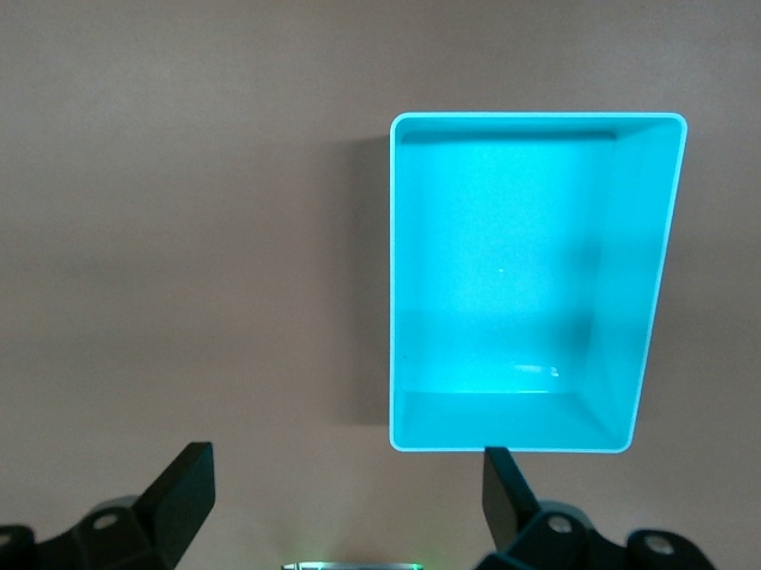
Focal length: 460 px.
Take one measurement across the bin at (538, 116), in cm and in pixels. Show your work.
Real span ≈ 25.7 cm
Opposite edges: (390, 283), (660, 283)
Span in pixels = 660 − 390 = 270 px
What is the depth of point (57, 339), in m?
0.536
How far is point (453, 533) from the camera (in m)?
0.600
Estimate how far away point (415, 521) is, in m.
0.596
